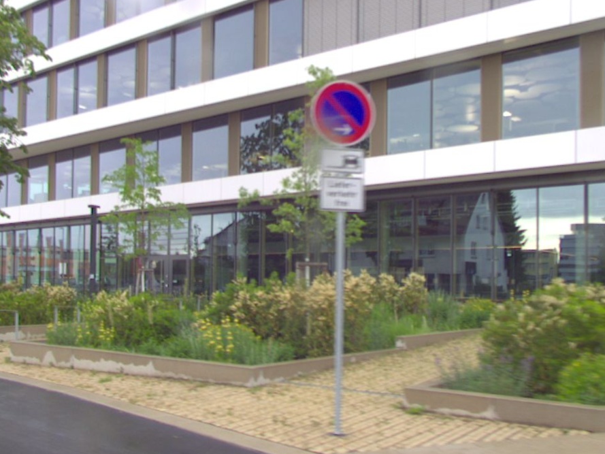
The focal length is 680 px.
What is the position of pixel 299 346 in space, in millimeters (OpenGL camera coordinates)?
(-54, -1970, -11398)

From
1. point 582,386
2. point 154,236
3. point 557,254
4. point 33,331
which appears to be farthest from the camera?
point 154,236

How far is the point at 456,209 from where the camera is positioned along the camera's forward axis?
19.9ft

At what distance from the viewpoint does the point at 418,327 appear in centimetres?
1604

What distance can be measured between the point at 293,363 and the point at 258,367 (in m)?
0.95

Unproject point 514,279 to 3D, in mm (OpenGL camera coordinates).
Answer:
(2604, -635, -8512)

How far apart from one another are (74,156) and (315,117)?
39366mm

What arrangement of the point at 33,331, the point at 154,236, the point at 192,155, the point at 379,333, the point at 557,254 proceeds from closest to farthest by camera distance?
the point at 557,254, the point at 379,333, the point at 33,331, the point at 154,236, the point at 192,155

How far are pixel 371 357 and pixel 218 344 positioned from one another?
2.73 m

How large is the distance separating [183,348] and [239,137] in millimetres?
22586

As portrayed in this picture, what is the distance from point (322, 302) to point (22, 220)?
124ft

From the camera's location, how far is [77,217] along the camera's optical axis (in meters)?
39.8

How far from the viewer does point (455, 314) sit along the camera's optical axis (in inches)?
695

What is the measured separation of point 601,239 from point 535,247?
29546 millimetres

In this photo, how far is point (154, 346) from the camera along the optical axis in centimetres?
1063

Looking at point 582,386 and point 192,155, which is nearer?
point 582,386

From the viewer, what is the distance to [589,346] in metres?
7.89

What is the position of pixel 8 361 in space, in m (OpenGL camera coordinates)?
(-5.76, -2.56, -12.89)

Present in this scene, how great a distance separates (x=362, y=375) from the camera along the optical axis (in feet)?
31.7

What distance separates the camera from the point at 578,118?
22.8 m

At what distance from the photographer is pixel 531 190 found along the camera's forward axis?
81.2ft

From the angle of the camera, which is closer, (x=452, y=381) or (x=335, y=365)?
(x=452, y=381)

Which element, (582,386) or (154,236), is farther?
(154,236)
